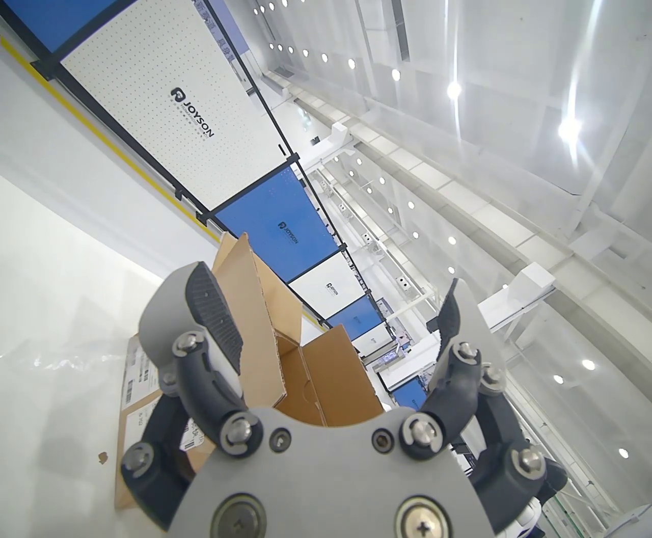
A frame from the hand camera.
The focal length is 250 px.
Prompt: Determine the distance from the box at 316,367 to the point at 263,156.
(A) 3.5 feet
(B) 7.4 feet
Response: B

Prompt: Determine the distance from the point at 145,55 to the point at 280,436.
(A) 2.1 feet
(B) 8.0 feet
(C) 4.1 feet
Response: B

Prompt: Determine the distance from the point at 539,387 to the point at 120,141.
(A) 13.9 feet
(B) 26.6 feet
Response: B

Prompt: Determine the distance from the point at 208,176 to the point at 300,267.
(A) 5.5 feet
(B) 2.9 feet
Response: A

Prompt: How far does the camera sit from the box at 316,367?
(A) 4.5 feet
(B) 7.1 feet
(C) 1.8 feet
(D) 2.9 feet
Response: C

